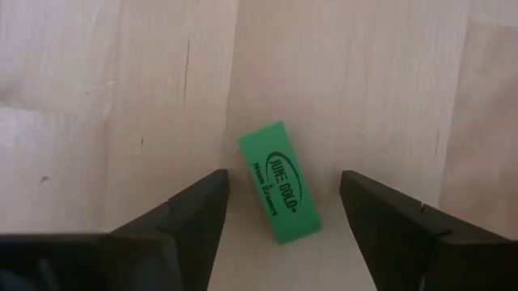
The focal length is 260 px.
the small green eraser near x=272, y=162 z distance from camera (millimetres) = 86
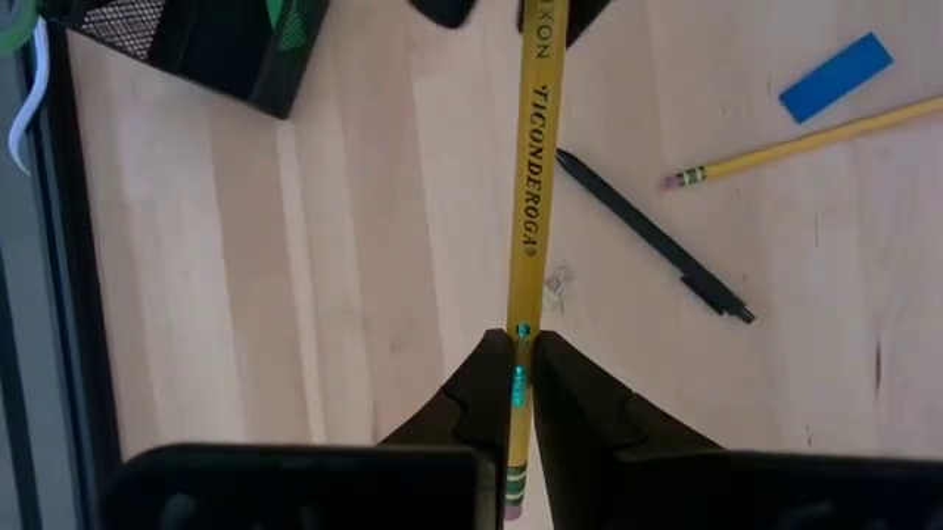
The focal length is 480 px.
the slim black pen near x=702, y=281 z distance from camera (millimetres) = 264
